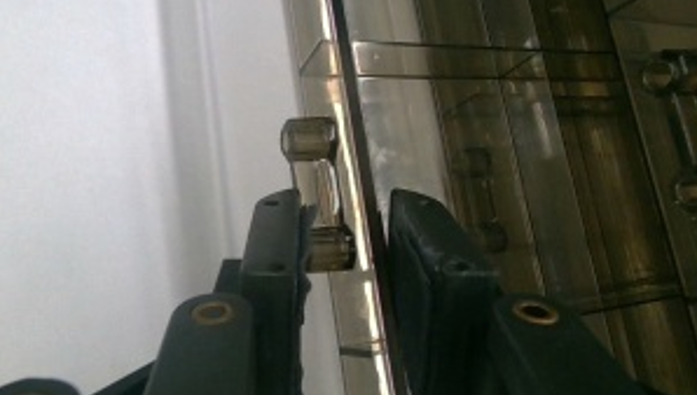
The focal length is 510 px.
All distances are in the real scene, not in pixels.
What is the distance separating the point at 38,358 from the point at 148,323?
0.092 ft

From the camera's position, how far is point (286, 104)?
16.9 cm

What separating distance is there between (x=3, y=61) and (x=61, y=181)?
1.49 inches

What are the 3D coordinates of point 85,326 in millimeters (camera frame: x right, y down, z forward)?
(-70, 34, 129)

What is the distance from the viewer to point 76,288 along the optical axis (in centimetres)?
13.0

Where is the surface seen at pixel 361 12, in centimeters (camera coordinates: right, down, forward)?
(0.4, -6.9, 19.2)

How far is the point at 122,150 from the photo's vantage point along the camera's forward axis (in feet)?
0.47

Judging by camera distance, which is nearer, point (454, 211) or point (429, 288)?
point (429, 288)

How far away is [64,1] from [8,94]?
3.4 centimetres

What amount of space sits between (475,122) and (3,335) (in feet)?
0.50

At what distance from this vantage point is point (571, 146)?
4.99 inches

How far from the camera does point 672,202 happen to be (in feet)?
0.39

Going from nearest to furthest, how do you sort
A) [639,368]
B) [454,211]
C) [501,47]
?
[639,368] → [501,47] → [454,211]

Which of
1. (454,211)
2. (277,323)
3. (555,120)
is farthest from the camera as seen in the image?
(454,211)

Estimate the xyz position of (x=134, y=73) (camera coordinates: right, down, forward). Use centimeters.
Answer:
(-6.5, -3.8, 15.0)

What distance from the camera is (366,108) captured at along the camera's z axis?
18.3 centimetres

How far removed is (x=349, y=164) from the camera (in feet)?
0.32

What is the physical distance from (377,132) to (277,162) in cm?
4.0

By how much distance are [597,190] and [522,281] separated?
0.145 ft

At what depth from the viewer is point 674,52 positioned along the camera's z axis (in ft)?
0.38

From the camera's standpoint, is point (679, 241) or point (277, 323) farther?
point (679, 241)

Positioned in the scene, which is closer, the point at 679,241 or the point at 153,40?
the point at 679,241

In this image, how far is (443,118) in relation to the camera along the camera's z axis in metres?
0.19
